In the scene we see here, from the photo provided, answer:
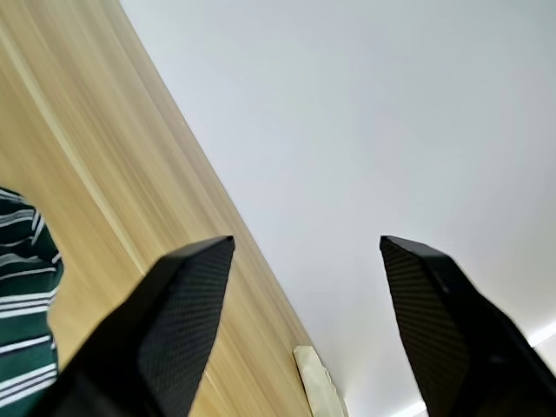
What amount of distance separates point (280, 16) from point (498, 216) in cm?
60.7

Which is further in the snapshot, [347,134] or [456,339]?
[347,134]

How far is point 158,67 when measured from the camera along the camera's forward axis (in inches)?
20.53

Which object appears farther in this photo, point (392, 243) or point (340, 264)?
point (340, 264)

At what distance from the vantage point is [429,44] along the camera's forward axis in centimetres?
49.2

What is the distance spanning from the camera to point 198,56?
51.0 centimetres

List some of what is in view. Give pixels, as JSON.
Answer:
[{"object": "shirt", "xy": [22, 260]}]

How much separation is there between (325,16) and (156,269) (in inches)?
22.83

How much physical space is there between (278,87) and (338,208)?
277 mm

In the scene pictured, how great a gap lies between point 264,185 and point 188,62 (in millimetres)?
278

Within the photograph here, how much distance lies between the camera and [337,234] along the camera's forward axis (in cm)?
60.1

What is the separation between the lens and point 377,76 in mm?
511

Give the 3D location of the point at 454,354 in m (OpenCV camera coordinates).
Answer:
(0.041, 0.031, 0.062)

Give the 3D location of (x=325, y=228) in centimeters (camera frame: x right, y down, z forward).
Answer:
(10.2, 0.8, 59.9)

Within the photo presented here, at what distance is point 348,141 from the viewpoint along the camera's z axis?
0.545 m

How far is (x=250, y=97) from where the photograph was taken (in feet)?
1.736

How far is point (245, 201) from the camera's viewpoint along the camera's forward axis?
1.931 feet

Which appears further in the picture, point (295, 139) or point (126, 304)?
point (295, 139)
